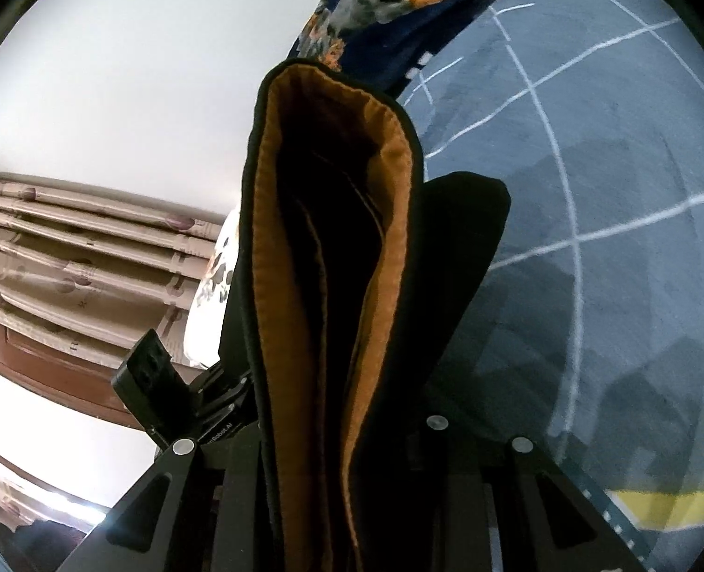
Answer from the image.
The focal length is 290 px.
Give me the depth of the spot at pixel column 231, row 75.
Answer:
0.472m
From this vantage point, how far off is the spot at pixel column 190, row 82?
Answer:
0.473m
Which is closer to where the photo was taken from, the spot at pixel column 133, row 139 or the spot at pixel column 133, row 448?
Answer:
the spot at pixel column 133, row 139
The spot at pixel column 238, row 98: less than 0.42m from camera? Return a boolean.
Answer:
false
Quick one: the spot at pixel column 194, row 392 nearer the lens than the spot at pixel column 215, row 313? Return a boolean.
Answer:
true
